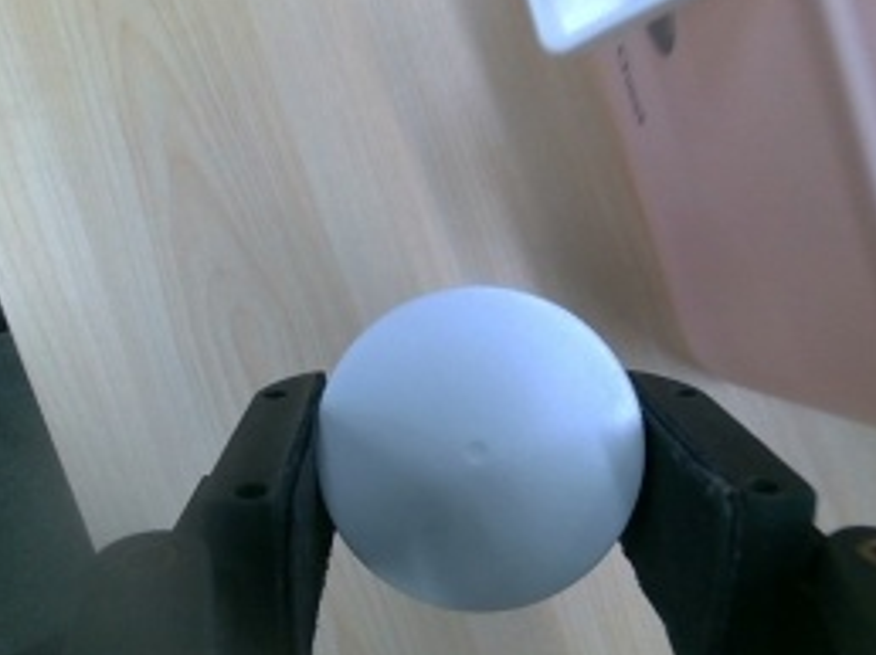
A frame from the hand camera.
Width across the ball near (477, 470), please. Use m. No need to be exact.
~0.04 m

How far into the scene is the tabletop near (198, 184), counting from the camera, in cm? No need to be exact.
~23 cm

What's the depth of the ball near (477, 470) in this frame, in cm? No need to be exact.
~8 cm

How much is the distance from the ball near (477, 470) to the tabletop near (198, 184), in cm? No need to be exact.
~18 cm

